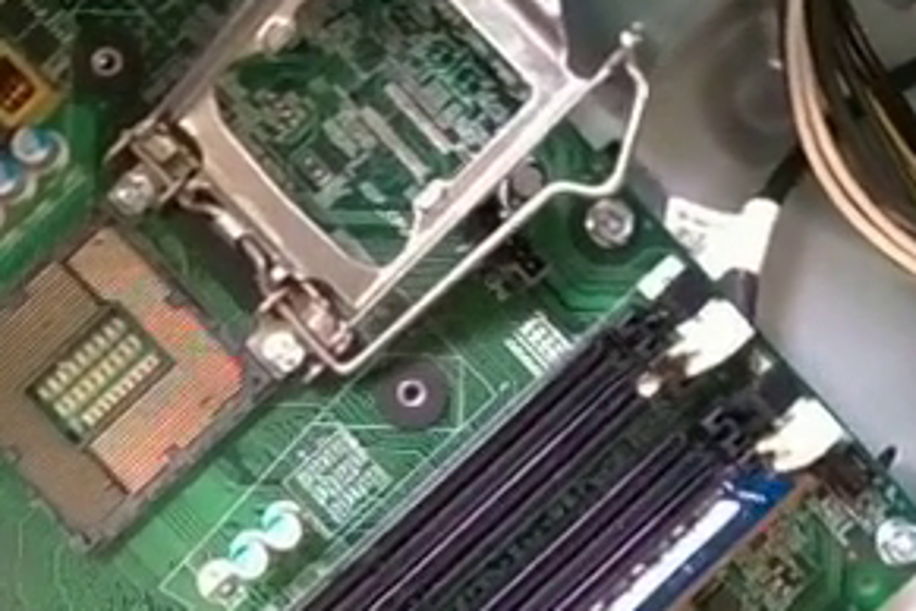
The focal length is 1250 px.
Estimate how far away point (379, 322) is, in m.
0.207
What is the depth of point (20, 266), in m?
0.209
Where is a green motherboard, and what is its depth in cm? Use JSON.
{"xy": [1, 555], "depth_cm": 21.1}
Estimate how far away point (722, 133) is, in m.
0.217
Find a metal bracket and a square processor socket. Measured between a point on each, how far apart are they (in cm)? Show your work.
Metal bracket: pixel (180, 155), depth ≈ 20.4 cm
Square processor socket: pixel (89, 376), depth ≈ 20.8 cm
Gap in the image plane ≈ 3.9 cm
Depth gap = 20.8 - 20.4 = 0.4 cm
Total distance = √(gap in the image plane² + depth gap²) = √(3.9² + 0.4²) = 3.9 cm
